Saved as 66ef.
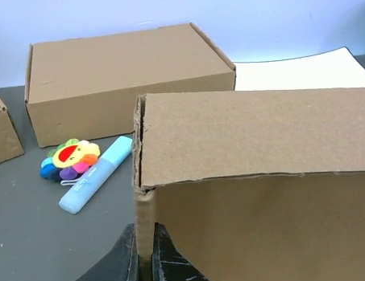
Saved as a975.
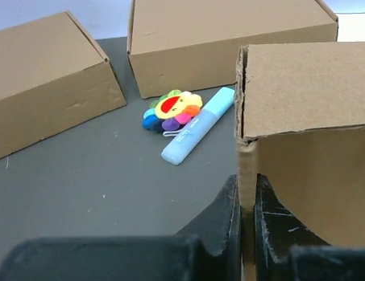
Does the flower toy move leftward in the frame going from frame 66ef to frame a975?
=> no
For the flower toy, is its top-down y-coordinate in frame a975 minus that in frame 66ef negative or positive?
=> negative
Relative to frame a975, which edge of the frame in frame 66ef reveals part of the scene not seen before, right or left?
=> right
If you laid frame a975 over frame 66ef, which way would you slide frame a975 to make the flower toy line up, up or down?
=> down
